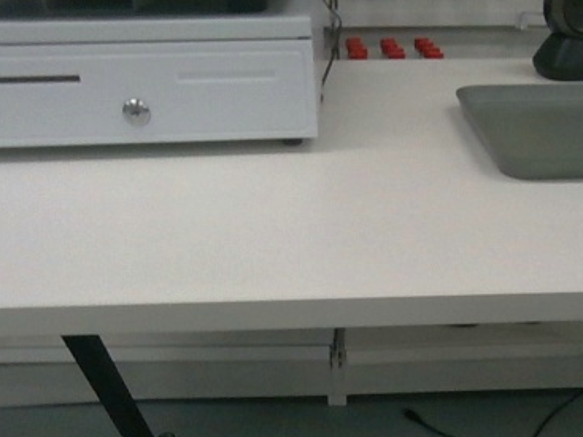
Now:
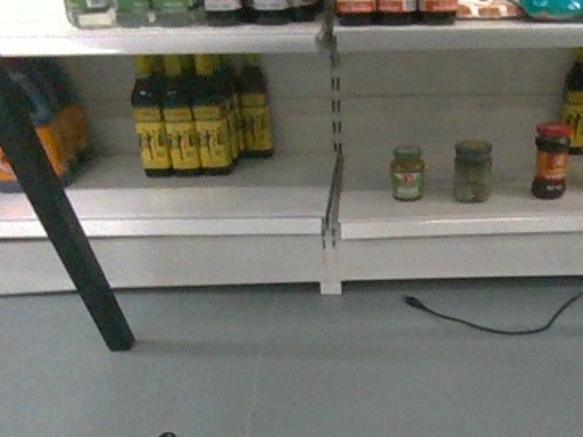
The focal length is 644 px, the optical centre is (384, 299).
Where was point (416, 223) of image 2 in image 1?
[414, 348]
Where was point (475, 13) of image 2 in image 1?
hidden
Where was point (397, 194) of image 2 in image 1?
hidden
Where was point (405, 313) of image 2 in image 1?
[404, 426]
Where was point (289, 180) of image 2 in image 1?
hidden
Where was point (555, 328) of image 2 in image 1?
out of view
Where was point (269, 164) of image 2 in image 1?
hidden
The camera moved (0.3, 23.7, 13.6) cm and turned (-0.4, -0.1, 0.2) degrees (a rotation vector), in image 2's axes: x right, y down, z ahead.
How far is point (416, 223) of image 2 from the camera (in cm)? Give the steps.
Match in image 1: (414, 348)
Lens distortion: small
Without the rotation = (414, 348) rotated by (0.4, 0.1, -0.2) degrees = (415, 343)
Disparity in y = 343 - 223 = 120 px
Pixels from centre = 343 - 299 = 44 px
Depth = (focal length × move down - pixels from centre × move ahead) / disparity = (644 × 23.7 - 44 × 13.6) / 120 = (15262.8 - 598.4) / 120 = 14664.4 / 120 = 122.2 cm
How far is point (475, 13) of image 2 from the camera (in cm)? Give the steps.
Match in image 1: hidden, so can't triangulate
Depth by eye ≈ 117.4 cm
